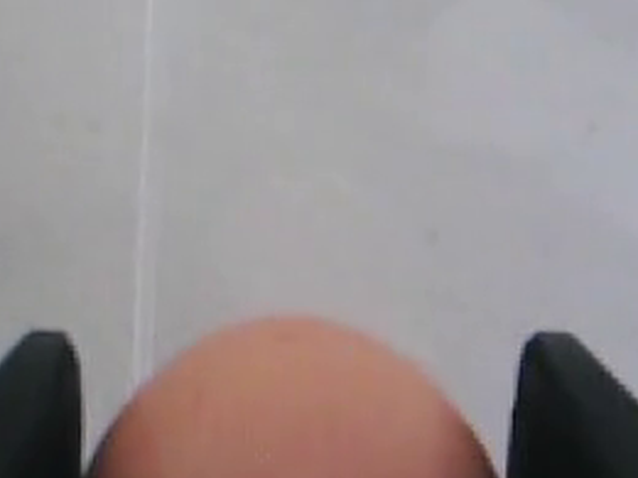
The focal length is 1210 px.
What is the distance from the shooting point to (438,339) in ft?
0.51

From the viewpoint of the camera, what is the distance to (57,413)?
0.10 metres

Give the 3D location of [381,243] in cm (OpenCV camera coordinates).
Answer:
(0.8, 0.1, 15.3)

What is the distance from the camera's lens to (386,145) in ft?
0.49

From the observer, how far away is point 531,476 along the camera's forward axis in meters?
0.12

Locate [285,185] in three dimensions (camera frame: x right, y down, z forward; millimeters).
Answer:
(-4, -7, 151)

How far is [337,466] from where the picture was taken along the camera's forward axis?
9.6cm

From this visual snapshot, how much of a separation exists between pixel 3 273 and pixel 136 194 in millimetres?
20

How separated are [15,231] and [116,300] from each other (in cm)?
1.5

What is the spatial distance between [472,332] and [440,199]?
17mm

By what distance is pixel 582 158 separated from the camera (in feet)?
0.49

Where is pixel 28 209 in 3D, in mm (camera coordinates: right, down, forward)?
(-37, -4, 152)

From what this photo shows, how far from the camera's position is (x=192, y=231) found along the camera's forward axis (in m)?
0.15

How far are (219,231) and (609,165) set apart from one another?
4.9 centimetres

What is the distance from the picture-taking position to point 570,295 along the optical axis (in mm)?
154

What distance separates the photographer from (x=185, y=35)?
14.8 cm

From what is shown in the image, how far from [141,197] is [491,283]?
0.04m
